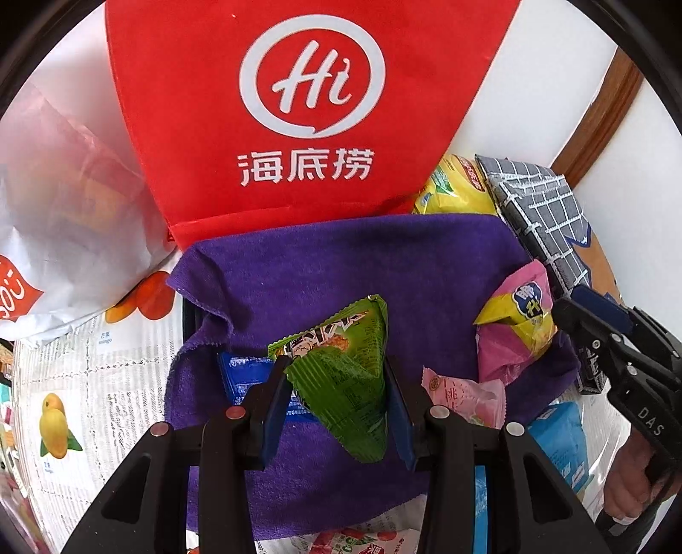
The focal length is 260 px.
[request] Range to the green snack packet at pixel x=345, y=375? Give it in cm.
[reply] ~8.5 cm
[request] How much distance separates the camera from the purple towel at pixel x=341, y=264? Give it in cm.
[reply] ~22.4 cm
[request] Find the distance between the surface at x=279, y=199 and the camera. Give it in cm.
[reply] ~18.4 cm
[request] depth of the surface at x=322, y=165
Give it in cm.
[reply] ~16.6 cm
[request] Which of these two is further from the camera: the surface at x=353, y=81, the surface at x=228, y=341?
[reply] the surface at x=228, y=341
